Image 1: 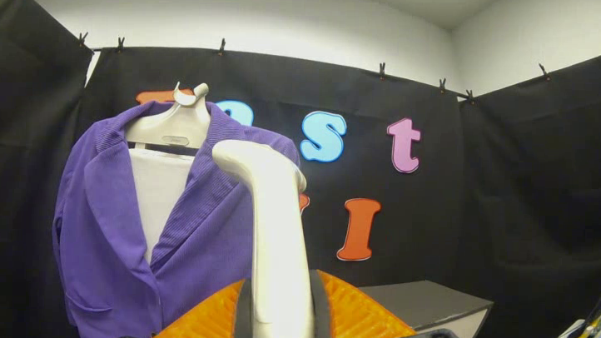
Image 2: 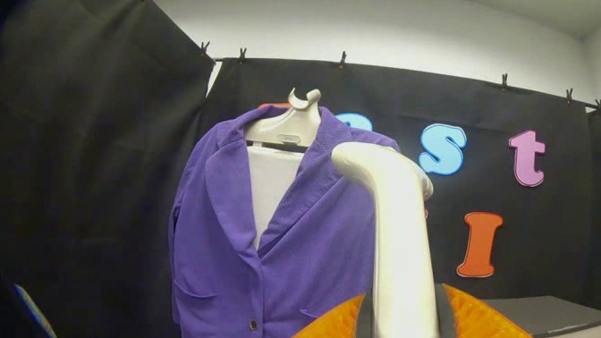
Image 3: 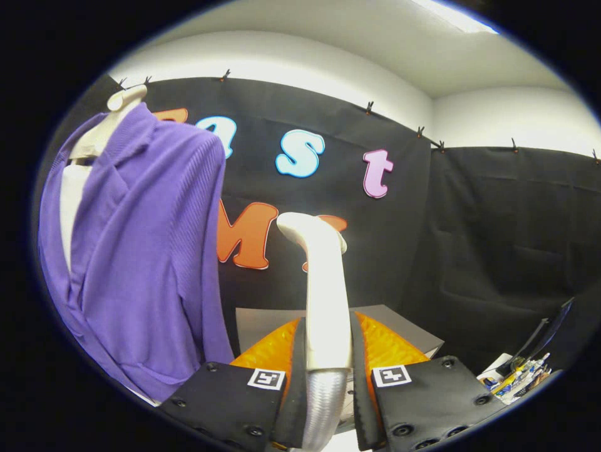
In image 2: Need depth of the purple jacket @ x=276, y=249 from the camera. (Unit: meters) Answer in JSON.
{"answer_m": 0.473}
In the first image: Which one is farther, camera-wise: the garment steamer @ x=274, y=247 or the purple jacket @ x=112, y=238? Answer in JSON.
{"answer": "purple jacket"}
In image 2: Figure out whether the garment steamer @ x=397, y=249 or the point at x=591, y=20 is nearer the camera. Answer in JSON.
{"answer": "garment steamer @ x=397, y=249"}
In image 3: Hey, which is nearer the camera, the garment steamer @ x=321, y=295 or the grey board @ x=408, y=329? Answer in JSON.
{"answer": "garment steamer"}
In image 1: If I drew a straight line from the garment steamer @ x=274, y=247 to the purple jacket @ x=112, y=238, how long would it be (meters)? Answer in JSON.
{"answer_m": 0.342}
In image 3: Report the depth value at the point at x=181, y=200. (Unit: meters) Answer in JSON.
{"answer_m": 0.183}
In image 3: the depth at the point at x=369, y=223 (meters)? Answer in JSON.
{"answer_m": 0.972}
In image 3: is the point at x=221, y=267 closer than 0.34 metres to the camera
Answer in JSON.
{"answer": false}
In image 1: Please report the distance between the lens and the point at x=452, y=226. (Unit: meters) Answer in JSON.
{"answer_m": 1.196}
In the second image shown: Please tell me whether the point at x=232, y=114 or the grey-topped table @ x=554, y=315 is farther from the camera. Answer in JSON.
{"answer": "point at x=232, y=114"}
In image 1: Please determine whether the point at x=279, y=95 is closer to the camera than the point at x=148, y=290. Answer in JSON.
{"answer": false}
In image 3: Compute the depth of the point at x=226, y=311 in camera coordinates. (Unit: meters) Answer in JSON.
{"answer_m": 0.839}
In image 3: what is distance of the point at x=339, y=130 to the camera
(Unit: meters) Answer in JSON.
{"answer_m": 0.900}
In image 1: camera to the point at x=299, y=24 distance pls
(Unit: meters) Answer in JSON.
{"answer_m": 1.831}
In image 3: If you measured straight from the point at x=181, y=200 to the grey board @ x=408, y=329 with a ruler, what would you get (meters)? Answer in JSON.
{"answer_m": 0.709}
